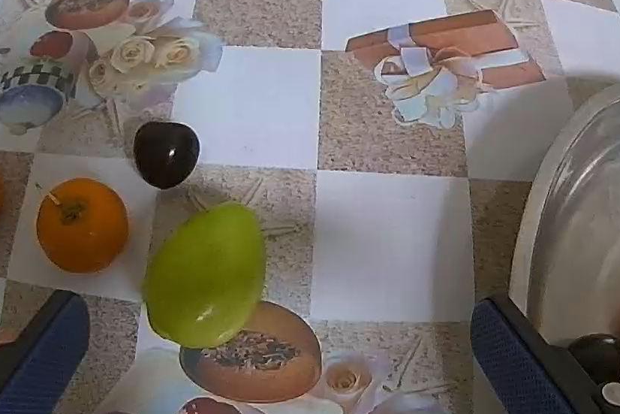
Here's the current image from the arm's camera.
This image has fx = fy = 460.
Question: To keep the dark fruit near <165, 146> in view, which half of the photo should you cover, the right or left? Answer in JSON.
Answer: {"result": "right"}

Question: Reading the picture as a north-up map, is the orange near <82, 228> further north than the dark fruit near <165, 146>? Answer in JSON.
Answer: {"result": "no"}

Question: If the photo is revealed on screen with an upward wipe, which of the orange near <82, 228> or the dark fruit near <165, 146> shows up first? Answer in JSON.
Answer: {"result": "the orange"}

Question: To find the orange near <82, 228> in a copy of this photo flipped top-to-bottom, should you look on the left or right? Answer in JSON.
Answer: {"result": "left"}

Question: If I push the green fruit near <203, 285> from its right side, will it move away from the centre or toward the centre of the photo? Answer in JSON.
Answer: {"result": "away from the centre"}

